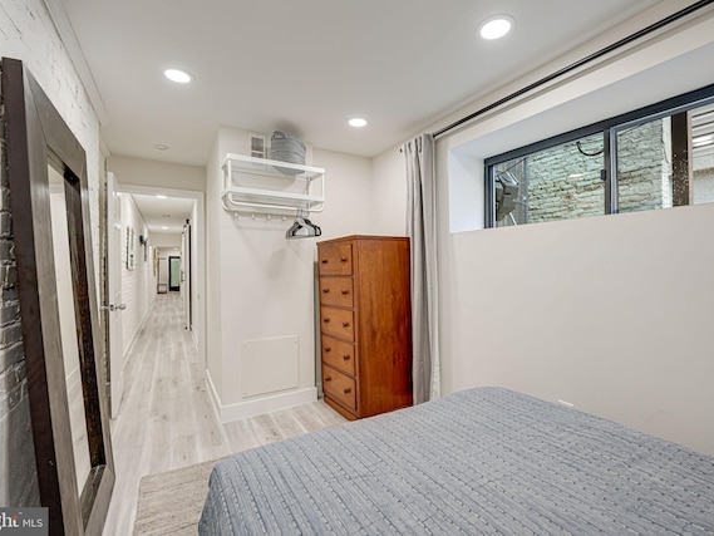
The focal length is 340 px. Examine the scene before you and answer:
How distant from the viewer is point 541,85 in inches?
79.4

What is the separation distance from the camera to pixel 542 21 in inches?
65.8

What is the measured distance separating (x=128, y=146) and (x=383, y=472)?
11.9ft

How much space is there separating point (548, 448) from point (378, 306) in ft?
5.72

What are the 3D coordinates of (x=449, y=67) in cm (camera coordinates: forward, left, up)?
(206, -57, 124)

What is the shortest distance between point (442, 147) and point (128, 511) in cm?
315

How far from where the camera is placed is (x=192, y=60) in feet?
6.48

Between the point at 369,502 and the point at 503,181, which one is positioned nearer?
the point at 369,502

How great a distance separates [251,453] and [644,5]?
8.35 feet

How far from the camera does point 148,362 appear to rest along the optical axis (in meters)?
4.71

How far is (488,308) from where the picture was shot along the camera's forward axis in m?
2.43

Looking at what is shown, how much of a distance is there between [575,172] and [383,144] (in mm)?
1701

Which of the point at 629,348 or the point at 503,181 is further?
the point at 503,181

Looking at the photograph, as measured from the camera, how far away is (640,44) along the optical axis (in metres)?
1.59

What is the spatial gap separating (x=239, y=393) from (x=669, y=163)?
3381 mm

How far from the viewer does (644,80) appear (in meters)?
1.69

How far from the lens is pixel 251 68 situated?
2.06 m

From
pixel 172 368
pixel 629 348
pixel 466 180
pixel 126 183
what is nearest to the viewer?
pixel 629 348

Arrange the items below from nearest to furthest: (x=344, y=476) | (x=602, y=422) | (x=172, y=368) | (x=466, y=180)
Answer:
(x=344, y=476)
(x=602, y=422)
(x=466, y=180)
(x=172, y=368)

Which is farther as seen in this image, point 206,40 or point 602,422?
point 206,40

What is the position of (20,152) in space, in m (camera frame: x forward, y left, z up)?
(1.00, 0.98, 0.34)

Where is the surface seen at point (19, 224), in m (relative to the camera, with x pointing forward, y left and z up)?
(0.98, 0.96, 0.13)

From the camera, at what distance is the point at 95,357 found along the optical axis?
1731 mm
